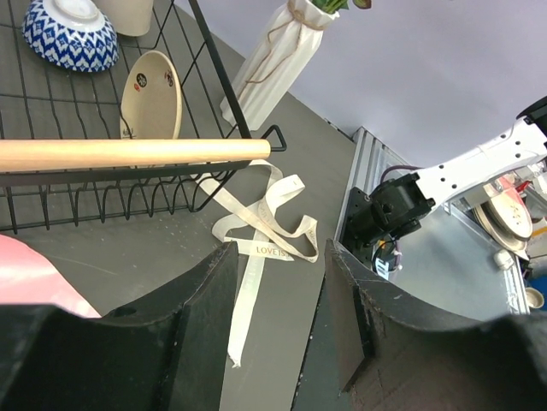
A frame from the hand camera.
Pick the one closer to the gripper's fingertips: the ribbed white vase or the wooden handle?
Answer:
the wooden handle
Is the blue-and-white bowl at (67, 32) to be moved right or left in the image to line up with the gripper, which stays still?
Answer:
right
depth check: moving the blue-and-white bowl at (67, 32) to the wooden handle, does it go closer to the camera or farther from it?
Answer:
closer
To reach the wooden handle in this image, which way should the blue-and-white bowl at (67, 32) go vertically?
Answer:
down
